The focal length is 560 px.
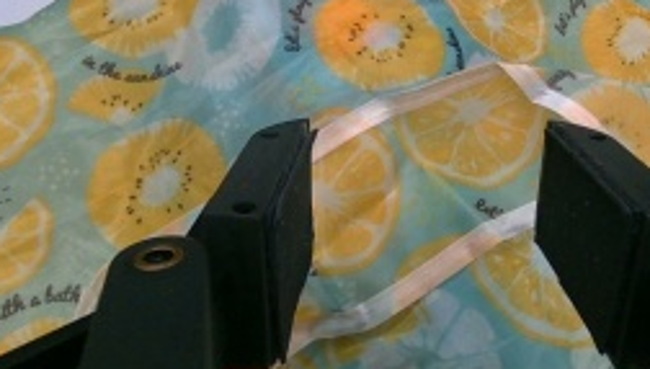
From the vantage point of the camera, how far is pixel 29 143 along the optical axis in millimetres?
206

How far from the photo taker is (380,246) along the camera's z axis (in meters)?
0.171

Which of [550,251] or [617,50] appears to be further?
[617,50]

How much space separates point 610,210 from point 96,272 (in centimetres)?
16.6

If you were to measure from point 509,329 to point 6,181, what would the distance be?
17.2 cm

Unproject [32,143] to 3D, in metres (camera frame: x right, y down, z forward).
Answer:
(-0.100, -0.015, 0.206)

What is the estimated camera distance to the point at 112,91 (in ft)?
0.695

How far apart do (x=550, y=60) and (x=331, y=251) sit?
13.5 centimetres

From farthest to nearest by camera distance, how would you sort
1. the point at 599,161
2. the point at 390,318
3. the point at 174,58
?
the point at 174,58 → the point at 390,318 → the point at 599,161

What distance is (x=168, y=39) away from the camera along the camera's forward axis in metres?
0.217

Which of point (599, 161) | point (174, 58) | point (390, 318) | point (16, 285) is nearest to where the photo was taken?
point (599, 161)

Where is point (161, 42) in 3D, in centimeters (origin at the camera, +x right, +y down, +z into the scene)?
(-6.1, -5.3, 21.7)

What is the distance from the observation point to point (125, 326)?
0.214 feet

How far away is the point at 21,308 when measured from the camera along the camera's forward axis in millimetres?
192

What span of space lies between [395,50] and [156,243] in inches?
5.59

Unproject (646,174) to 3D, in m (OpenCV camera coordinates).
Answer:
(0.051, -0.002, 0.083)

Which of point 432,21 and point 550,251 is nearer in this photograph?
point 550,251

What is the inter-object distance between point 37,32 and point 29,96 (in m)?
0.026

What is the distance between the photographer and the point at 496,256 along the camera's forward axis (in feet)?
0.541

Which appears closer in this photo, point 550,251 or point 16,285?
point 550,251

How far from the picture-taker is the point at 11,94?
0.211 meters

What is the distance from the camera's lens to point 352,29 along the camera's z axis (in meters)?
0.202
